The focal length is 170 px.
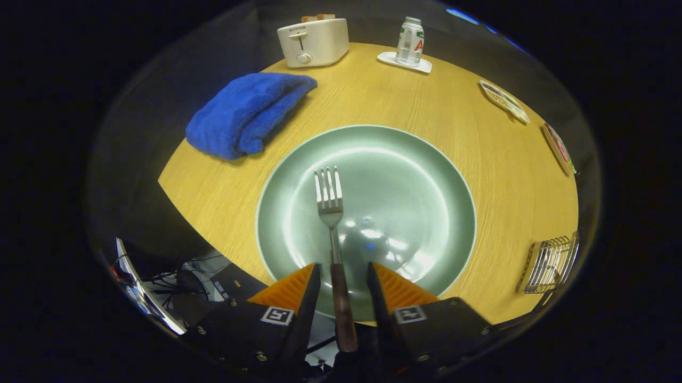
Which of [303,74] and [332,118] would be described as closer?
[332,118]

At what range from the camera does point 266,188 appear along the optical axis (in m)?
0.15

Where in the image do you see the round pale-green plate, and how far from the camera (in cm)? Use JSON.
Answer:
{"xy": [447, 175], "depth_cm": 15.0}

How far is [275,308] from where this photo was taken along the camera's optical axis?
0.07 m

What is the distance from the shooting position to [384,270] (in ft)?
0.40

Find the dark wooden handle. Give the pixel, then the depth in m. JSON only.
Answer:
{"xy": [342, 305], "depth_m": 0.108}

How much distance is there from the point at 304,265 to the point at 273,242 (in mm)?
37

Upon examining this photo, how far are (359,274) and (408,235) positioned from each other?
6.0 cm

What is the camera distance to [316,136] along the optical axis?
159mm

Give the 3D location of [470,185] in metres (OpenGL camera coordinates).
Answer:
(0.153, 0.018, -0.172)

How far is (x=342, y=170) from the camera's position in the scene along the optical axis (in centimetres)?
17.2

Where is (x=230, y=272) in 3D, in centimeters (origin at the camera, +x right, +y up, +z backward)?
(-34.8, -25.7, -40.2)

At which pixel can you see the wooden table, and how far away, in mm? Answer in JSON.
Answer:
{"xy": [426, 101], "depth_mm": 225}

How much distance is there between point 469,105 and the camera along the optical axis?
231 mm

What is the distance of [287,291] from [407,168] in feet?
0.54

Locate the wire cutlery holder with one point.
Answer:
(551, 264)

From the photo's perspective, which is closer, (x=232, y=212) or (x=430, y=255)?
(x=430, y=255)

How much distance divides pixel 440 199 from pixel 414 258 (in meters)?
0.07

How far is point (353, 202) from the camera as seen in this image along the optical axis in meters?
0.16

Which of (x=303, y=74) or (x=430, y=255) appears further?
(x=303, y=74)

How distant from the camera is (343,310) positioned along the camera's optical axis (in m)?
0.10
